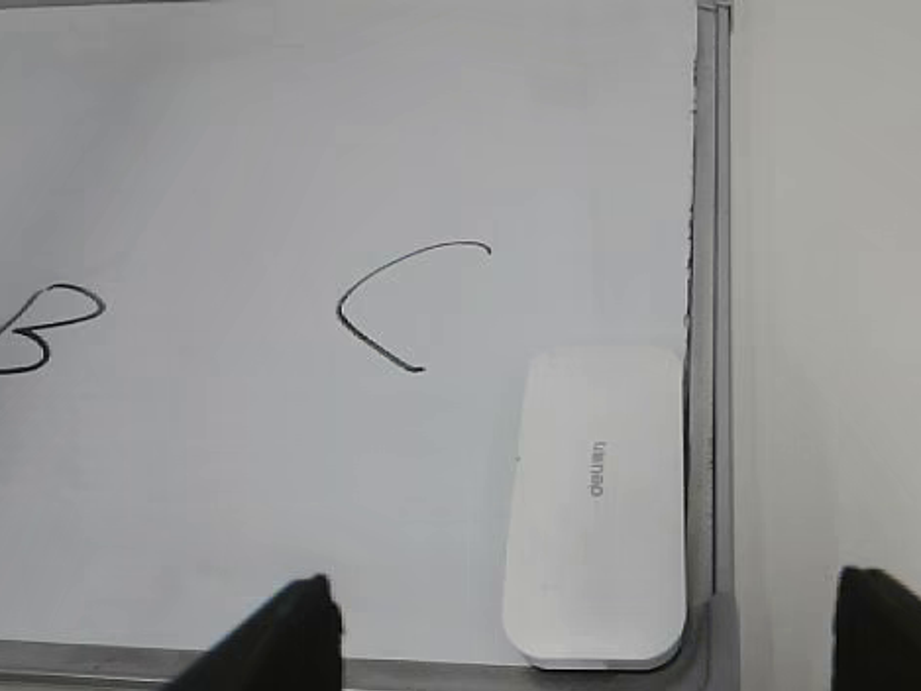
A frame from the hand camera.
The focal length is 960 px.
**How far away is the smooth white rounded-rectangular plastic eraser from the hand's fingertips?**
Around 206 millimetres.

